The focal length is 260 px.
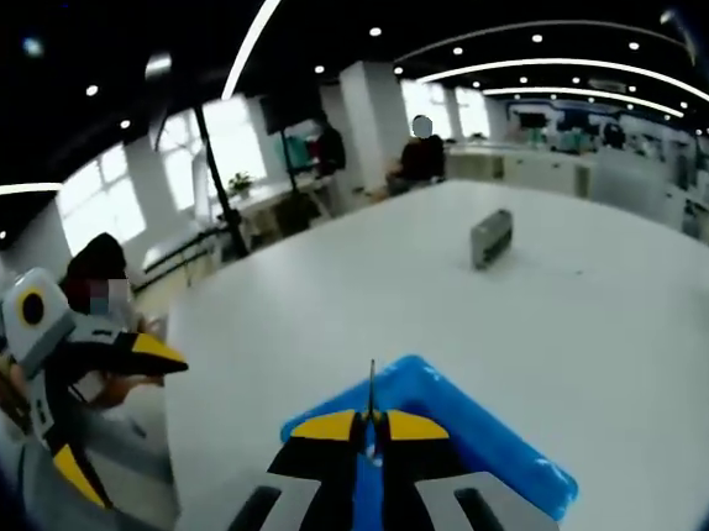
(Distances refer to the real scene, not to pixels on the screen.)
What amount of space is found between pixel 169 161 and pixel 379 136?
10.263 feet

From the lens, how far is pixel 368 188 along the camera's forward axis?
13.520 ft

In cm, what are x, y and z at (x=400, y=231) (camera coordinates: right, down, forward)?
(10.9, -8.1, 61.3)

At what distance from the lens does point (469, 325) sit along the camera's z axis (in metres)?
0.285

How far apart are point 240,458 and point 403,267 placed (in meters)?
0.378

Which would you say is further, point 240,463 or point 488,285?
point 488,285

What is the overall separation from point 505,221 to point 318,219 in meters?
2.083

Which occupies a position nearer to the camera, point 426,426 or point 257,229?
point 426,426

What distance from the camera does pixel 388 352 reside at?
280 millimetres

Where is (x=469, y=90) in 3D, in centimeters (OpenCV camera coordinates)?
(258.5, -412.6, 465.5)

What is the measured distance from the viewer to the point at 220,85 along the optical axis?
2.908 m

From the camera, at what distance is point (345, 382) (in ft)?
0.833

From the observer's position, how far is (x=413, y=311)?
0.336m

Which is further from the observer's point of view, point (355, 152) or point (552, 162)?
point (355, 152)

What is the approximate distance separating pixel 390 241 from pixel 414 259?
115 millimetres

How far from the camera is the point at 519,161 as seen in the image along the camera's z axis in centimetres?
196.5

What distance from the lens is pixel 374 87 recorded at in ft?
10.369
